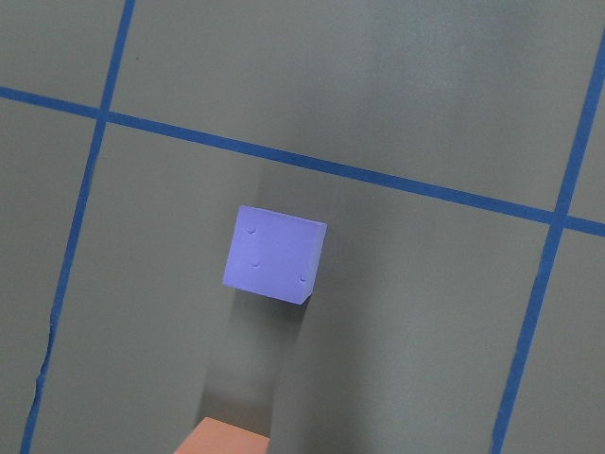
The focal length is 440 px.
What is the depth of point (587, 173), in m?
0.336
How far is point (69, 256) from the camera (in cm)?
40.6
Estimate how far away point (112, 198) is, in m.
0.399
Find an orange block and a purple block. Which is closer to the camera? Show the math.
Orange block: at (213, 437), depth ≈ 35.6 cm
Purple block: at (276, 246), depth ≈ 31.4 cm
Depths: 31.4 < 35.6
Answer: purple block
